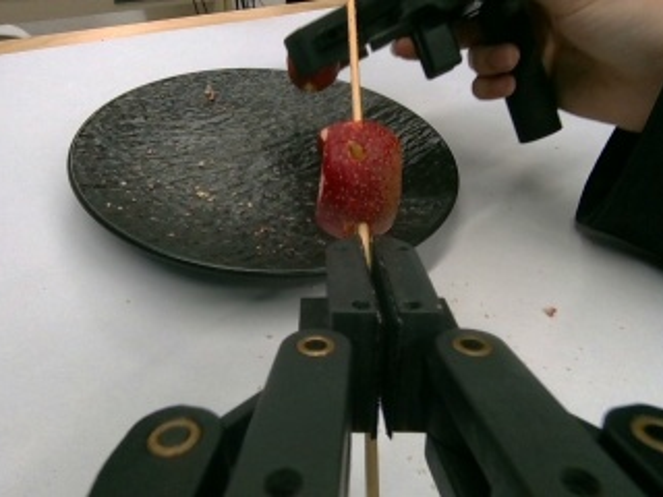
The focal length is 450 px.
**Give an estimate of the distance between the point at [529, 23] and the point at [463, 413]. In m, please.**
0.246

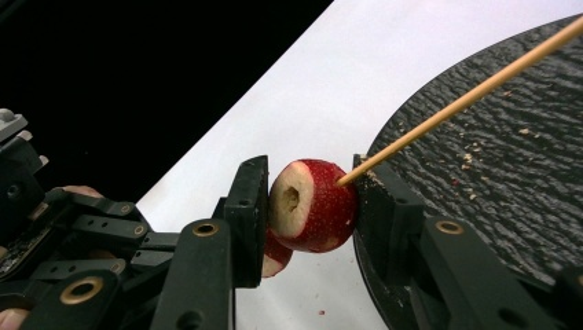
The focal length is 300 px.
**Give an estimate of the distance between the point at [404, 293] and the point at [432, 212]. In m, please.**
0.048

